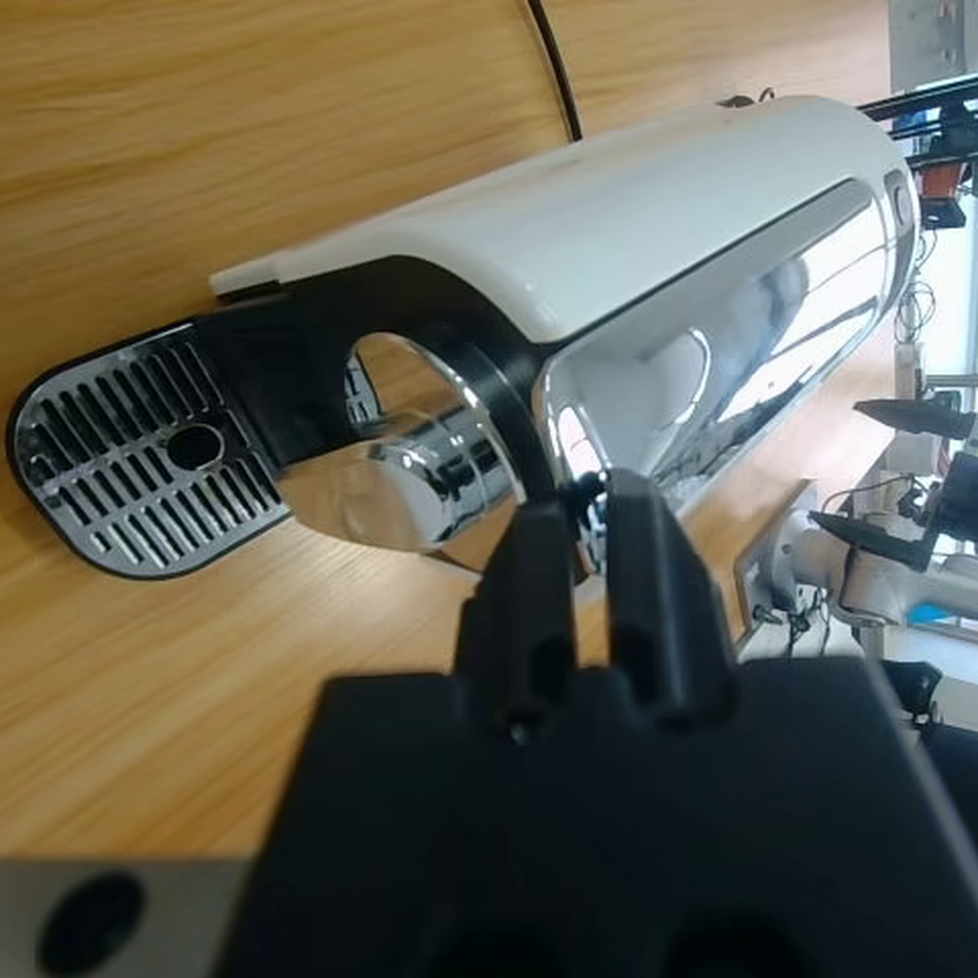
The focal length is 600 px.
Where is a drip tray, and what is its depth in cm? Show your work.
Pixel: (133, 453)
Edge pixels: (80, 361), (200, 565)
Span in pixels = sqrt((200 - 80)^2 + (565 - 361)^2) = 237 px
True span ≈ 8.3 cm
Distance from the camera = focal length * true span / span in pixels = 600 * 8.3 / 237 = 21.0 cm
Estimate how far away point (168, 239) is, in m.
0.236
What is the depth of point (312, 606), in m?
0.309
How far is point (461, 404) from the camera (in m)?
0.132
